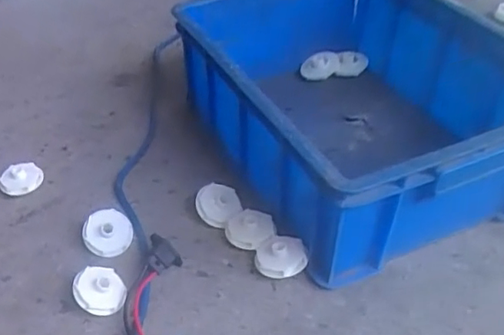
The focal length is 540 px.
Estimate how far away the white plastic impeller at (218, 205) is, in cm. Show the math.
Opposite edges: (201, 187), (231, 218)
Actual size ≈ 4.9 cm
Apparent size = √((231 − 201)² + (218 − 187)²) = 43 px
Distance from the camera = focal length × actual size / apparent size = 540 × 4.9 / 43 = 61.5 cm
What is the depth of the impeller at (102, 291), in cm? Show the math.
Opposite edges: (71, 291), (126, 291)
Actual size ≈ 5.6 cm
Apparent size = 126 − 71 = 55 px
Distance from the camera = focal length × actual size / apparent size = 540 × 5.6 / 55 = 55.0 cm
